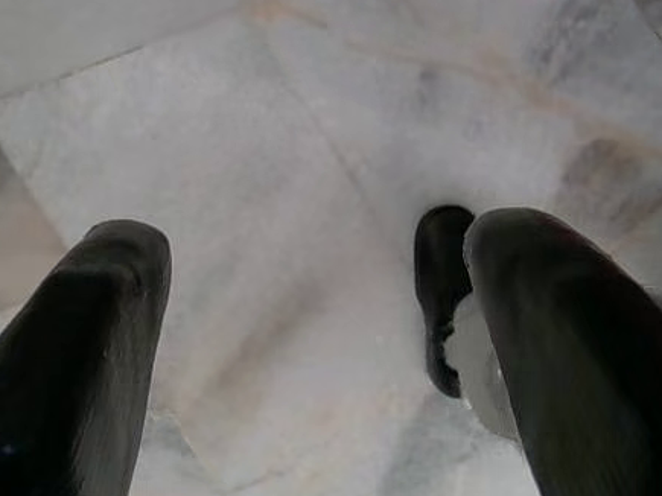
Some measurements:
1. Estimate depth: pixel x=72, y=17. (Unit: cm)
~63.5 centimeters.
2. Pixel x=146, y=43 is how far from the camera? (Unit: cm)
~63.1 centimeters.
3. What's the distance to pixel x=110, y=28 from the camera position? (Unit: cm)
~63.3 centimeters.
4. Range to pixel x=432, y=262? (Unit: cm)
~59.8 centimeters.
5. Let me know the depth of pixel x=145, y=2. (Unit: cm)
~62.6 centimeters.
